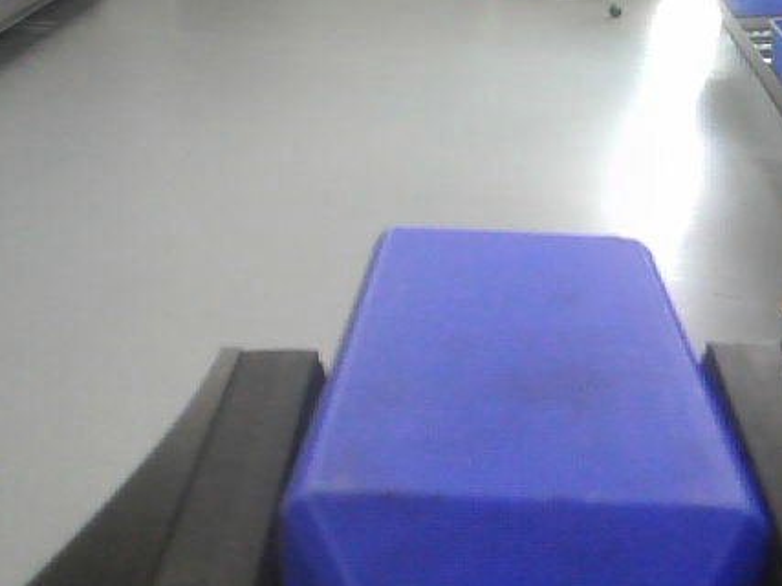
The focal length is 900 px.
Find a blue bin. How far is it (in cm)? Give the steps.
Location: (519, 460)
Endpoints: (310, 429), (729, 429)
Size in the image = 729 − 310 = 419 px
Actual size ≈ 4.0 cm
Depth = focal length × actual size / size in the image = 900 × 4.0 / 419 = 8.6 cm
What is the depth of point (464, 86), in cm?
299.8
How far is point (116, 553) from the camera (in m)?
0.074
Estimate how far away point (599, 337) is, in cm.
9.9
